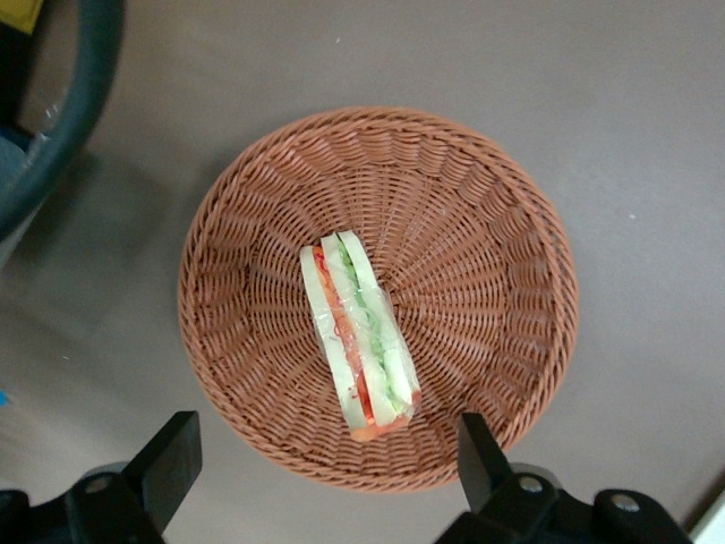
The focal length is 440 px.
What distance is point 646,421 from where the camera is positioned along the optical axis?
373 mm

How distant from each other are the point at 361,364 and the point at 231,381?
13.8cm

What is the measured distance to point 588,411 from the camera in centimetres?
37.6

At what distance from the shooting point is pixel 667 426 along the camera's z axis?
0.372m

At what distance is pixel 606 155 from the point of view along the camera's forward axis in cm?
33.4

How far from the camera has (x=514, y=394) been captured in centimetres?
33.2

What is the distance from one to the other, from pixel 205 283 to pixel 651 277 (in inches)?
13.86

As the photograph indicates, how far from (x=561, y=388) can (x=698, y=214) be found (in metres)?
0.173

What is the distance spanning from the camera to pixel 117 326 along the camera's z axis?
40.4cm

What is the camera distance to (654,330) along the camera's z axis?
0.357 m

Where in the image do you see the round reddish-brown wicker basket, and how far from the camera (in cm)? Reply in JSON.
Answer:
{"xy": [487, 227], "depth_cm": 34.4}

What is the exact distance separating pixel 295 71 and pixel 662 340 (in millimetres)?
368

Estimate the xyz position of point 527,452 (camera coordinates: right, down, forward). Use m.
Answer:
(0.144, 0.156, 0.389)

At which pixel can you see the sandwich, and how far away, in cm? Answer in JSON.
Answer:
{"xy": [359, 333], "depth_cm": 28.2}

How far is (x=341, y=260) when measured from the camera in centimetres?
32.0

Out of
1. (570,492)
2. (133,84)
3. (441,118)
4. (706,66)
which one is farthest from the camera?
(570,492)

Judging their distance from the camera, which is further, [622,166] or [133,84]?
[133,84]

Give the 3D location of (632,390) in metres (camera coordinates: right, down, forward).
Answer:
(0.226, 0.095, 0.369)

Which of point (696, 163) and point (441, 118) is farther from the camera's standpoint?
point (696, 163)
